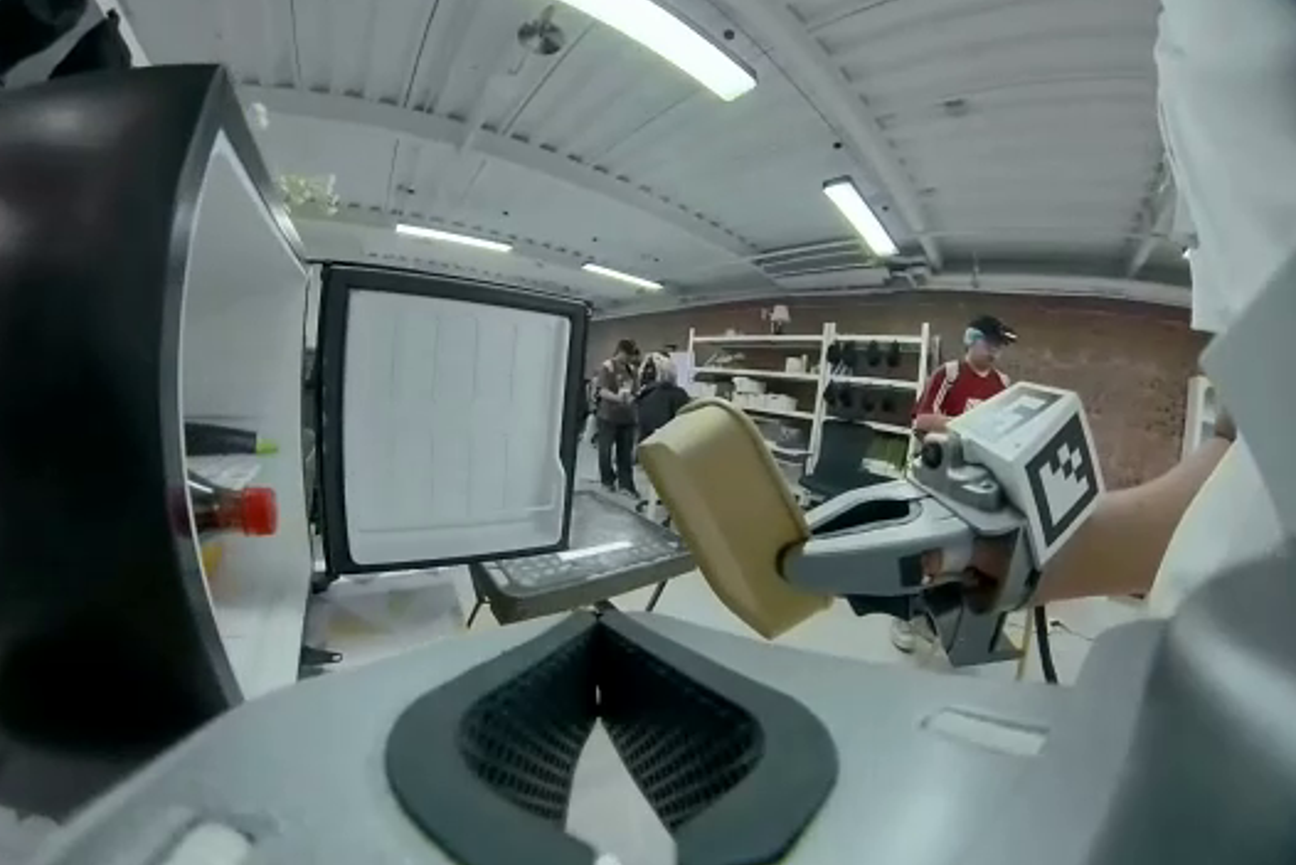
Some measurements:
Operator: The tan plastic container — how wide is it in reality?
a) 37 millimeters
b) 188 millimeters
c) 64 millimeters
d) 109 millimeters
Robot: c
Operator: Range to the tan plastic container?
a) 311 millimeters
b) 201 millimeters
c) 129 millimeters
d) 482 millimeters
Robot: b
